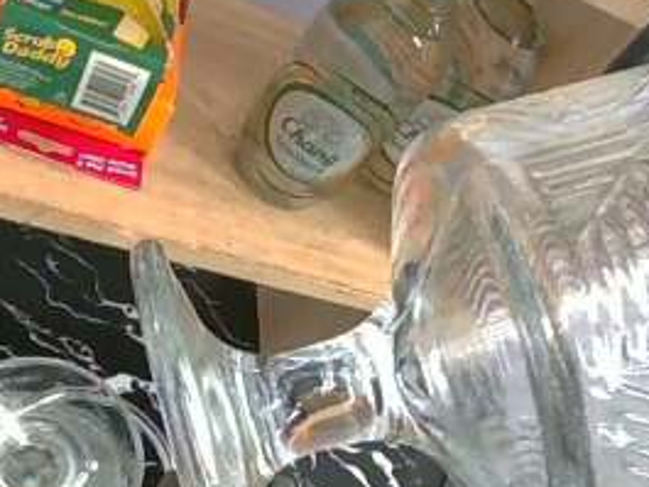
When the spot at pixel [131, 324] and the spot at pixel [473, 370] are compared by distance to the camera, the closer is the spot at pixel [473, 370].
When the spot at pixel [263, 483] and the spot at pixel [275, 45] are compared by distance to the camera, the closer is the spot at pixel [263, 483].
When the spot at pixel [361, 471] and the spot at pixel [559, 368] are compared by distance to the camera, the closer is the spot at pixel [559, 368].
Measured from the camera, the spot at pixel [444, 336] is 119mm away.
